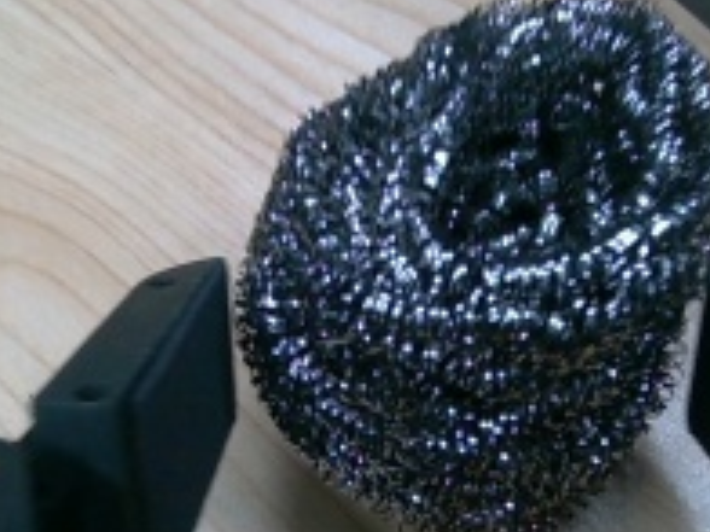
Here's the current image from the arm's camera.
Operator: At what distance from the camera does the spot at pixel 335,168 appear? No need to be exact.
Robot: Estimated at 8 centimetres.
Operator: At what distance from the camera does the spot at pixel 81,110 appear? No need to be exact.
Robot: Estimated at 16 centimetres.
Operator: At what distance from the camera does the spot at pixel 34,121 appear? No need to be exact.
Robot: Estimated at 16 centimetres.
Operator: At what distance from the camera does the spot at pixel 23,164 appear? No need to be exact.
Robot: Estimated at 15 centimetres.
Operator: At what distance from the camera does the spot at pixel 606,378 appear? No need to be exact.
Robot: Estimated at 7 centimetres.
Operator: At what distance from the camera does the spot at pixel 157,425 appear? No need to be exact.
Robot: Estimated at 7 centimetres.
